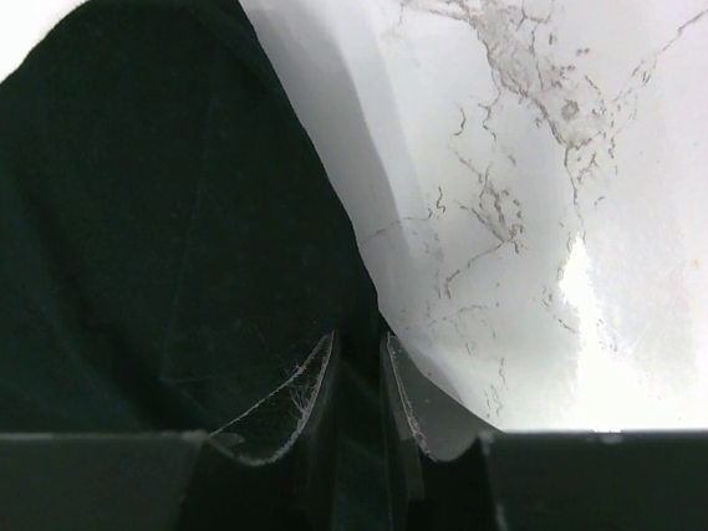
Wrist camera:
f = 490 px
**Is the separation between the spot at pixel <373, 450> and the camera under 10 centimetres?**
no

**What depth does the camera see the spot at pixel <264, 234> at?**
15.4 centimetres

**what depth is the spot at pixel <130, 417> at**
18.4 centimetres

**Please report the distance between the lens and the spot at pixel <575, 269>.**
13.4 centimetres

